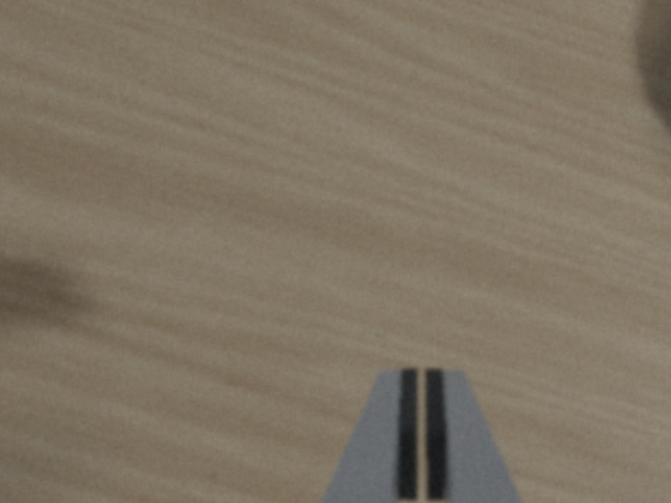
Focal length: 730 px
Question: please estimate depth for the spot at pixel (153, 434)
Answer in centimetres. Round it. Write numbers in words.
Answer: fourteen centimetres

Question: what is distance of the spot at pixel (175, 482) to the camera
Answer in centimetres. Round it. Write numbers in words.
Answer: fourteen centimetres

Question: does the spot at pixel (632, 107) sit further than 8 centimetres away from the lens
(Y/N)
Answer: Y

